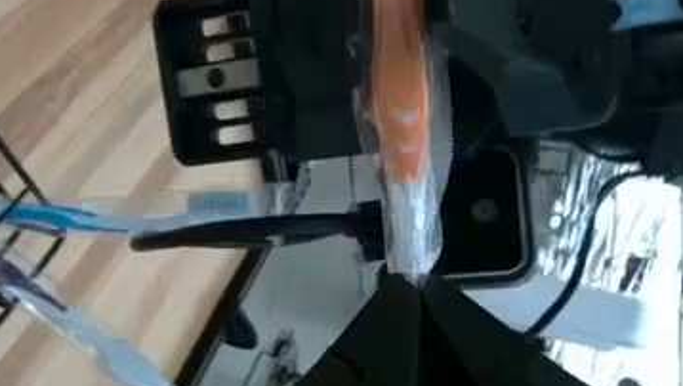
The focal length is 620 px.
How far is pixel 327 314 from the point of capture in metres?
4.418

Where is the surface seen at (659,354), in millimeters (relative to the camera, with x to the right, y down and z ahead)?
(2176, 1105, 4167)

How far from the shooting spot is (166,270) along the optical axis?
1.871 feet

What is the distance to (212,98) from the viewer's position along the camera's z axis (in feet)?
0.700

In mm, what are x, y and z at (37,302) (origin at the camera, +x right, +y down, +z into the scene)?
(-123, 44, 251)

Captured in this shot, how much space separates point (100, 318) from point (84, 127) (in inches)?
6.18

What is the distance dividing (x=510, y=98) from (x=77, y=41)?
0.327 meters

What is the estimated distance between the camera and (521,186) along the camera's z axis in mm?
214

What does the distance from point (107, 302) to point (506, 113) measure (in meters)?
0.414

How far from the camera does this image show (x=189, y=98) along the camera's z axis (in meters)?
0.211

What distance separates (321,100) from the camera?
0.188 meters

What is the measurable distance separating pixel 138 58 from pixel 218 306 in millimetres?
319

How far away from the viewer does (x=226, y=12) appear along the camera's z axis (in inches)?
8.26

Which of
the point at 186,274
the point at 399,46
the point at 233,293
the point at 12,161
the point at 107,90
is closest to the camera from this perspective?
the point at 399,46

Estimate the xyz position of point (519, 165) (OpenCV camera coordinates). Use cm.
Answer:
(6.2, -1.0, 21.5)

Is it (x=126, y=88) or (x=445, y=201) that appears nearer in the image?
(x=445, y=201)

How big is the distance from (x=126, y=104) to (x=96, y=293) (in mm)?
146

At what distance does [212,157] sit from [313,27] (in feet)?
0.208

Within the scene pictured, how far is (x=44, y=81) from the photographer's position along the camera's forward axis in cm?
38.3

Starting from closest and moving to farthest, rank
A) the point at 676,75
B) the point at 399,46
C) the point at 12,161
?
1. the point at 399,46
2. the point at 676,75
3. the point at 12,161

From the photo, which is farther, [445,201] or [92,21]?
[92,21]

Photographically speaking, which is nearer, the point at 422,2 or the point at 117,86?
the point at 422,2

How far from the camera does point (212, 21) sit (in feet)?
0.716
